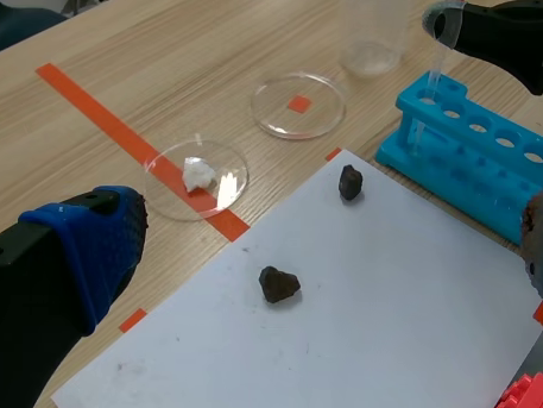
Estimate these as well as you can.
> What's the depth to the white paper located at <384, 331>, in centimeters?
31.6 centimeters.
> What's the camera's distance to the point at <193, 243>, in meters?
0.369 meters.
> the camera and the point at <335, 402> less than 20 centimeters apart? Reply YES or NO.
NO.
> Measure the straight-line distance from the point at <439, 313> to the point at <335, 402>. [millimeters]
97 millimeters.
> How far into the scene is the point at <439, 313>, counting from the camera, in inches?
12.7 inches.
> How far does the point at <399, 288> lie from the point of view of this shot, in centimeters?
33.5 centimeters.
